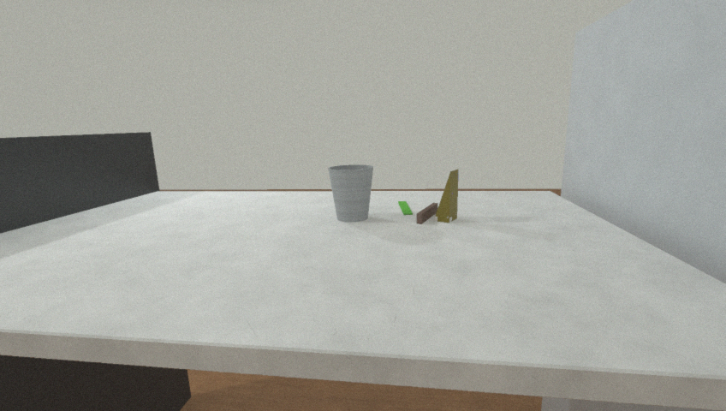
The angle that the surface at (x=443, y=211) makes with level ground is 90 degrees.
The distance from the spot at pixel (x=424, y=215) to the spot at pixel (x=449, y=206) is 5.0 cm.
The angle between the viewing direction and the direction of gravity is 77 degrees.
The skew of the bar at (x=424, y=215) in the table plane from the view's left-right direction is 62 degrees.
